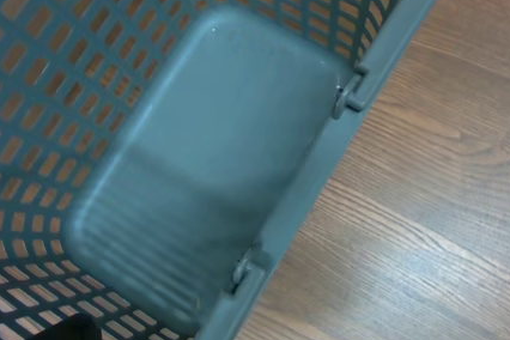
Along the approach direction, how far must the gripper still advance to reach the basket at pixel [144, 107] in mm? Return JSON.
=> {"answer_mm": 400}
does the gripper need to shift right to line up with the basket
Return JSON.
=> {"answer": false}
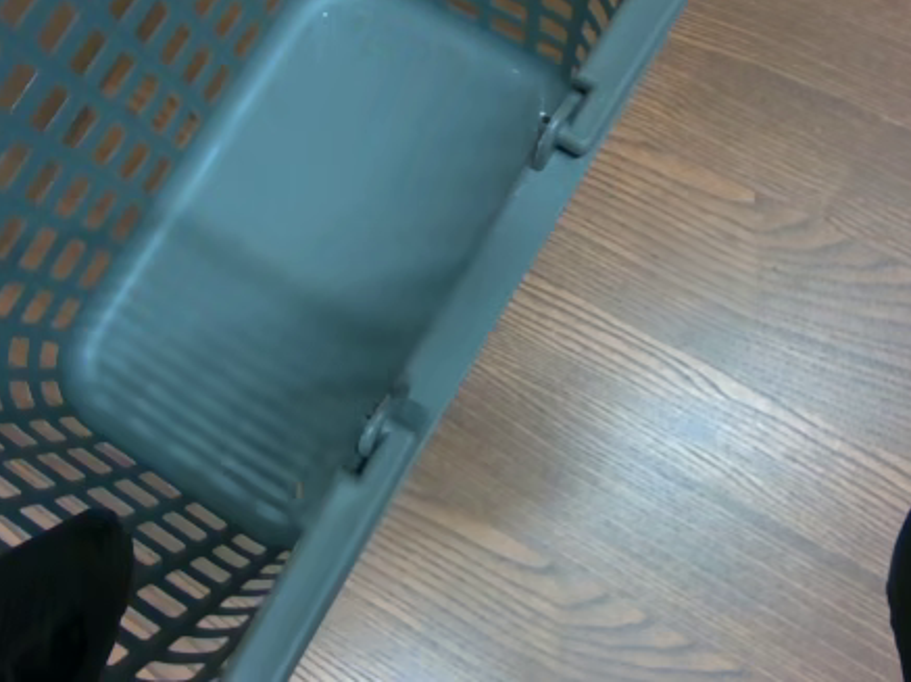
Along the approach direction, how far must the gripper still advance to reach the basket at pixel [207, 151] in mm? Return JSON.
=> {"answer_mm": 400}
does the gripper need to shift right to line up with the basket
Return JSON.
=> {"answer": false}
